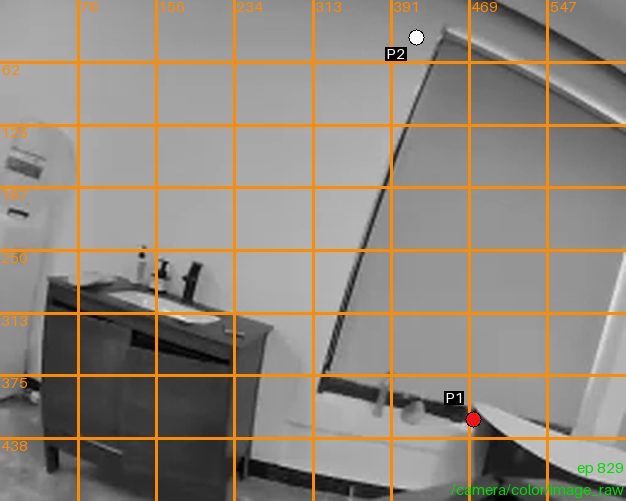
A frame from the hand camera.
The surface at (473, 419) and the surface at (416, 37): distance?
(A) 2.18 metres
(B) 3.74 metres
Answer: A
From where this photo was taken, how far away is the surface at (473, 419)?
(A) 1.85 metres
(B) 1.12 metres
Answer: A
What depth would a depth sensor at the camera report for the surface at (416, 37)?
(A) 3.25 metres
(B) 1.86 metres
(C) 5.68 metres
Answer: B
